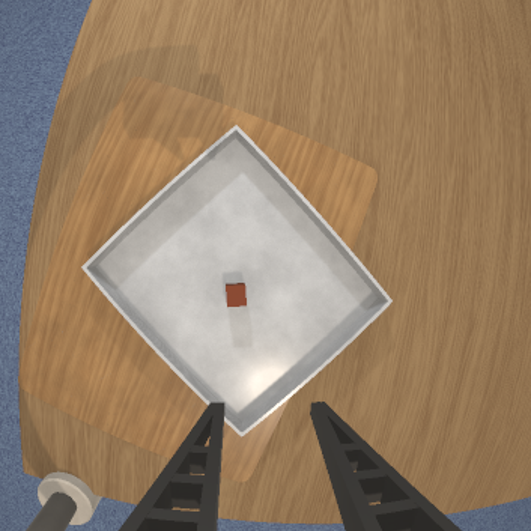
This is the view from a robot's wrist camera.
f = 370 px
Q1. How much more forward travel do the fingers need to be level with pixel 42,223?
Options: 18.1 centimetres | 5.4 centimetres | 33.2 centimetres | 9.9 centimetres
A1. 33.2 centimetres

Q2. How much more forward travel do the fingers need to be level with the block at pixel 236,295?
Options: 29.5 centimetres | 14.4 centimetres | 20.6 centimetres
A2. 29.5 centimetres

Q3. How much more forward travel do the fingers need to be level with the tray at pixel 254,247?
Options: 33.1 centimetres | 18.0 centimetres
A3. 33.1 centimetres

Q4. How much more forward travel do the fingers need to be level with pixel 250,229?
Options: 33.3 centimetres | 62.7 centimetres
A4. 33.3 centimetres

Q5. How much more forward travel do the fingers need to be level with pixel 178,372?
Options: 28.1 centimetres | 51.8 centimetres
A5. 28.1 centimetres

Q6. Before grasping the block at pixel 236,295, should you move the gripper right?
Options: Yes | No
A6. No

